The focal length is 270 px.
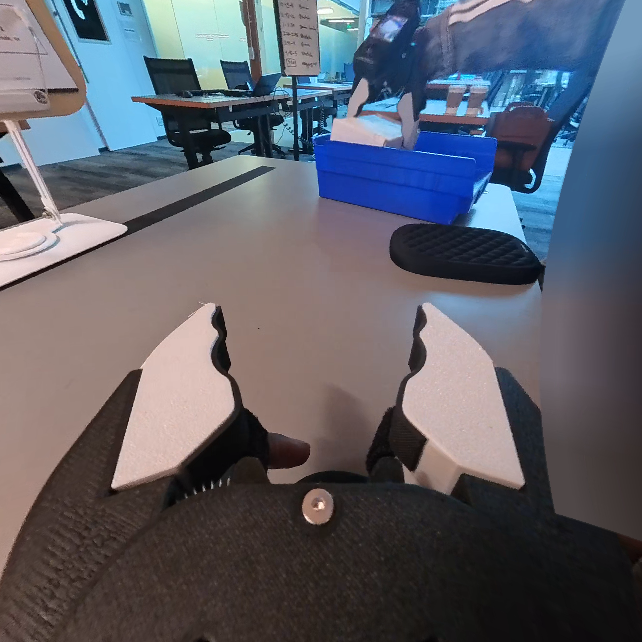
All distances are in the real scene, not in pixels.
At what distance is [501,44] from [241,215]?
435mm

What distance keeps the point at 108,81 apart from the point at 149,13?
126.8 centimetres

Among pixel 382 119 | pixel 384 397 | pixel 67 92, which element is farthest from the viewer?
pixel 382 119

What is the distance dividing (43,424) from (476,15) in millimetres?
631

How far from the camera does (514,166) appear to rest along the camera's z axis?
1.667m

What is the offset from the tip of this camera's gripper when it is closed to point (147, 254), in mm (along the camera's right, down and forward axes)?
(-237, -81, 225)

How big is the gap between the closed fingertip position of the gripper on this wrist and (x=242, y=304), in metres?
0.171

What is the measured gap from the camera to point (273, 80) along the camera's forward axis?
7.934ft

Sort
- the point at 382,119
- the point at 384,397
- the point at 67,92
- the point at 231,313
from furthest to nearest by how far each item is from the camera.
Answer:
the point at 382,119
the point at 67,92
the point at 231,313
the point at 384,397

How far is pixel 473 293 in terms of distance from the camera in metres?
0.312

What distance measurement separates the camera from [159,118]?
14.952 feet

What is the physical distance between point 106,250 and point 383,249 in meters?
0.388

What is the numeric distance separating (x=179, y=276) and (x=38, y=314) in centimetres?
13.5

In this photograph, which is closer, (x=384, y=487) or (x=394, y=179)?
(x=384, y=487)

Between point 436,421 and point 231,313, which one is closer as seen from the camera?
point 436,421

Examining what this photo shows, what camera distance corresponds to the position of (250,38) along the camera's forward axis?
3.506 meters

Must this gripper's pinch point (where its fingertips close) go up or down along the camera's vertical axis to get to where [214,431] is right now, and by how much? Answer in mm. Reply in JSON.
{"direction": "down", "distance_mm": 37}

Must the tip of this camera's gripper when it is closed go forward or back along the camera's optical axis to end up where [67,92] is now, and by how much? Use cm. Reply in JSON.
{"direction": "forward", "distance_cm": 20.6}

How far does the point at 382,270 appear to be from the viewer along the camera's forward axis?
0.346 metres

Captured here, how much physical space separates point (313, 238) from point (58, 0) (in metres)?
5.469

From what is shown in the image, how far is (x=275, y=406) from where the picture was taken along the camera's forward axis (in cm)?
20.2

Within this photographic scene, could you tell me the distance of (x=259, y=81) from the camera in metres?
2.301

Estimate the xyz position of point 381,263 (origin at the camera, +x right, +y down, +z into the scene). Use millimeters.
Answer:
(81, -77, 361)

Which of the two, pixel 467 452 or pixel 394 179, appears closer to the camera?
pixel 467 452

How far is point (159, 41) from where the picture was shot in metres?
4.148

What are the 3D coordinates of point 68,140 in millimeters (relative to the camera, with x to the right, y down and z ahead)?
(-3319, -2371, 3534)

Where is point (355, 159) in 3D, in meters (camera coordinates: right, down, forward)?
(0.060, -0.277, 0.463)
